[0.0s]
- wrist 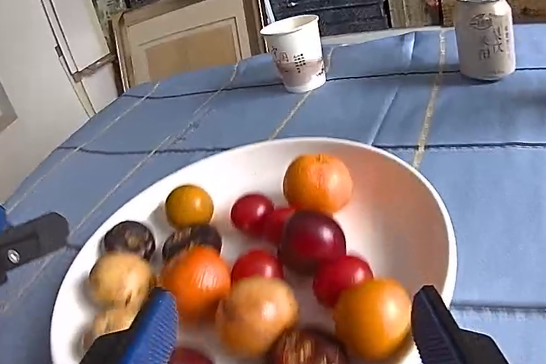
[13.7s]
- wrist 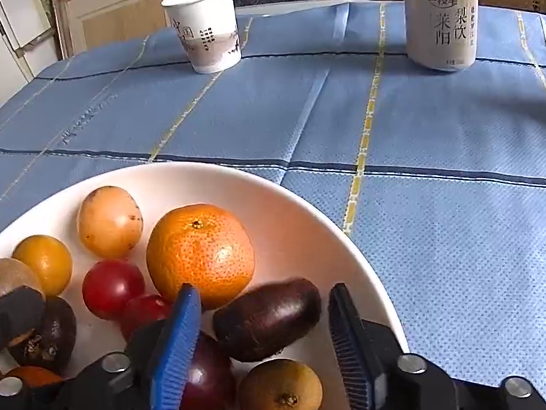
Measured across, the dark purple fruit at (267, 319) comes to two centimetres.
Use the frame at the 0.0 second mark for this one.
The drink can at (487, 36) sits thirty-nine centimetres from the camera.
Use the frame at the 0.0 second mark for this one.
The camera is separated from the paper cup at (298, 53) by fifty centimetres.
